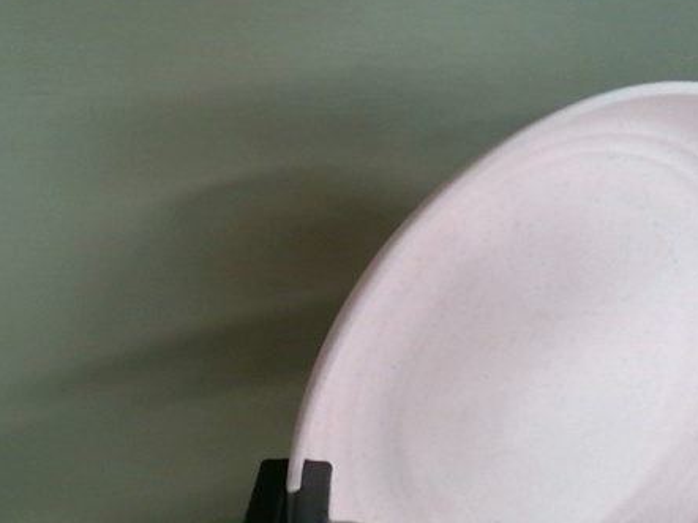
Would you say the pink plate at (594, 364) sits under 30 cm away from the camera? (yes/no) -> yes
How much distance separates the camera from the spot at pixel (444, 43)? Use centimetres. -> approximately 25.6 cm
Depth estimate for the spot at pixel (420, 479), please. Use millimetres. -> approximately 179 mm
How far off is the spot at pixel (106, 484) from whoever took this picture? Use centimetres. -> approximately 24.0 cm
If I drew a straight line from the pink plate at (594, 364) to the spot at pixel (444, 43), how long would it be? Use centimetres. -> approximately 14.3 cm
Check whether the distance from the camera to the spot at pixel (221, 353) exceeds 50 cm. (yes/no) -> no
